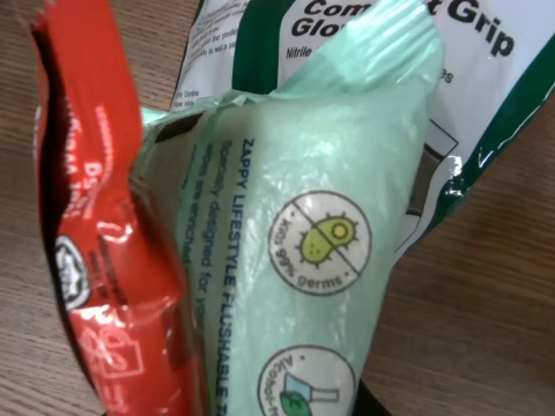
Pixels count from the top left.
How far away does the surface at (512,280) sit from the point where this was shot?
The surface at (512,280) appears at a camera distance of 171 millimeters.
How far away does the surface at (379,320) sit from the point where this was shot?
The surface at (379,320) appears at a camera distance of 174 millimeters.
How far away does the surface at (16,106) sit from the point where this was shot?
The surface at (16,106) appears at a camera distance of 169 millimeters.
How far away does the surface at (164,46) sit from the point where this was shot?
The surface at (164,46) appears at a camera distance of 167 millimeters.
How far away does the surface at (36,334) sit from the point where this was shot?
The surface at (36,334) appears at a camera distance of 180 millimeters.
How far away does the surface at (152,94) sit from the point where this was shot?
The surface at (152,94) appears at a camera distance of 169 millimeters.
